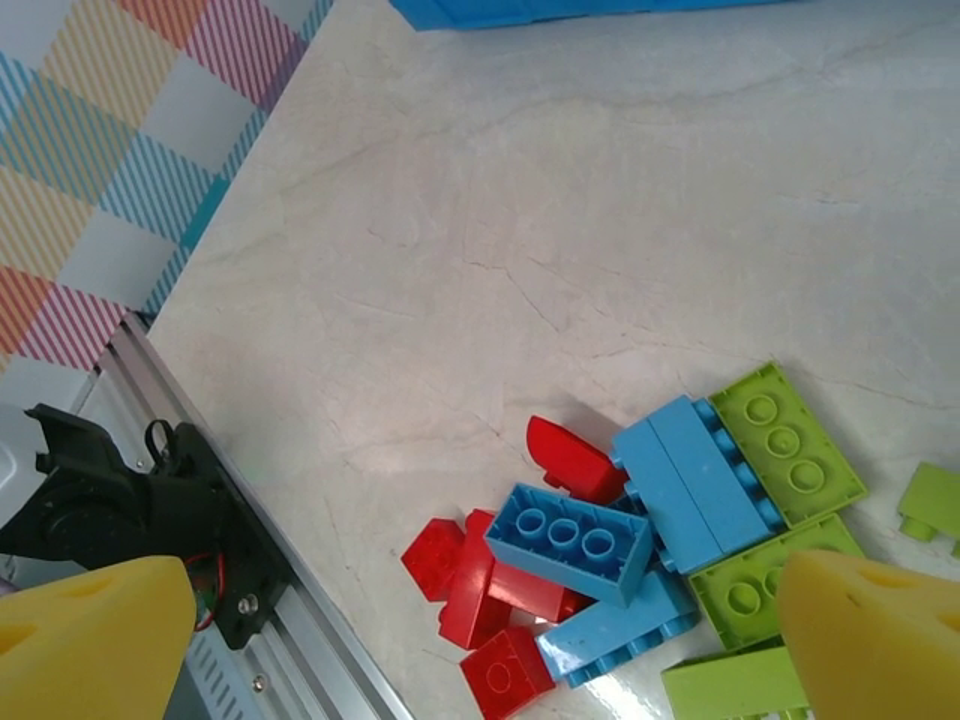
<question>Can you confirm whether the red lego at [578, 468] is narrower than 40 millimeters? Write 1 for yes and 0 for no.</question>
<answer>1</answer>
<question>quick one: does the red lego at [578, 468] move right or left to get to the lime green lego at [801, 468]?</question>
<answer>Right</answer>
<question>In the wrist camera image, does the red lego at [578, 468] need to be moved right or left to be at the small green brick at [927, 506]?</question>
<answer>Right</answer>
